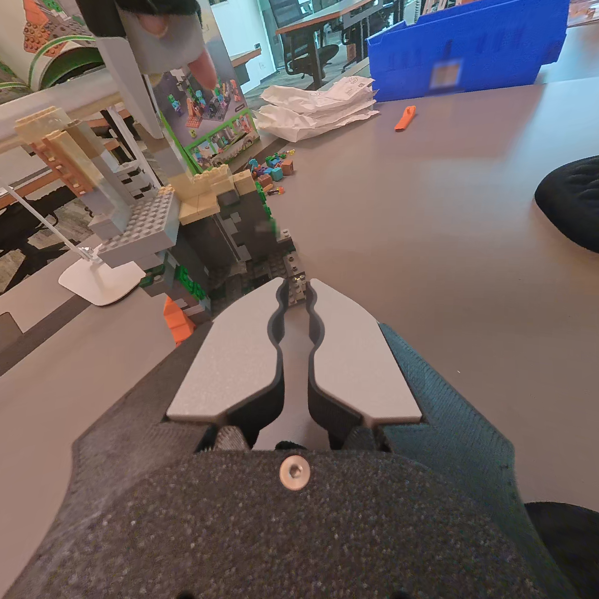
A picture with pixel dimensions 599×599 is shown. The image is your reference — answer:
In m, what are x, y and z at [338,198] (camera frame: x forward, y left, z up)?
(0.322, -0.051, 0.130)

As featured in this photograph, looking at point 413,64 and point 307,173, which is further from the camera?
point 413,64

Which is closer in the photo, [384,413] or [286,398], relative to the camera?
[384,413]

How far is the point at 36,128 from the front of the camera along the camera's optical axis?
0.145 meters

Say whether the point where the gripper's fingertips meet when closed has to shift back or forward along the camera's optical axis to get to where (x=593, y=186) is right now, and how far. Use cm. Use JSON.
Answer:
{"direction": "forward", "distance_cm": 5.7}

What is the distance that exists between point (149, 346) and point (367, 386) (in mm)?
232

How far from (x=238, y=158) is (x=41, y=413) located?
19.65 inches

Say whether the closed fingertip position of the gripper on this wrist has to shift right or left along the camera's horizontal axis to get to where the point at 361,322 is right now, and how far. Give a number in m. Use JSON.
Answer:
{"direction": "right", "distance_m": 0.025}

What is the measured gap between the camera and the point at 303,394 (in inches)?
6.79

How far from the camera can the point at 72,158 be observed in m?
0.153

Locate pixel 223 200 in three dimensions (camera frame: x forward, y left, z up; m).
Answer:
(0.210, 0.063, 0.083)

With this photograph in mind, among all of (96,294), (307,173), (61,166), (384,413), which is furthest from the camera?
(307,173)

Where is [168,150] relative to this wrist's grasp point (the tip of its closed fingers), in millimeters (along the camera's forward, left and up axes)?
(46, 98, 103)

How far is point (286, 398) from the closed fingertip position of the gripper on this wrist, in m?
0.083

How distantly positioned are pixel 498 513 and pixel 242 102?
0.659m

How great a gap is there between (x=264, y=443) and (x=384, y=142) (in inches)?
17.27

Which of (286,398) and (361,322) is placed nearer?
(361,322)

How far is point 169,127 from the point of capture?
0.413 m

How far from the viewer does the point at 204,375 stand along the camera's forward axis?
73 mm

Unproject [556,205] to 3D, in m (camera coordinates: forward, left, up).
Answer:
(0.209, -0.214, 0.078)

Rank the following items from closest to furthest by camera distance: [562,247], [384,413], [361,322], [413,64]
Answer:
[384,413] < [361,322] < [562,247] < [413,64]

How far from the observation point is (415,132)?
0.388 metres

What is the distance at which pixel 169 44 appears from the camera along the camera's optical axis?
0.147 metres

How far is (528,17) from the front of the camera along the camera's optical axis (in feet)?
1.162

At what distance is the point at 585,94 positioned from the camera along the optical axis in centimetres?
33.6

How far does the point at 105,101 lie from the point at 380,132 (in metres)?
0.385

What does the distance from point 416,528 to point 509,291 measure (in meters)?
0.198
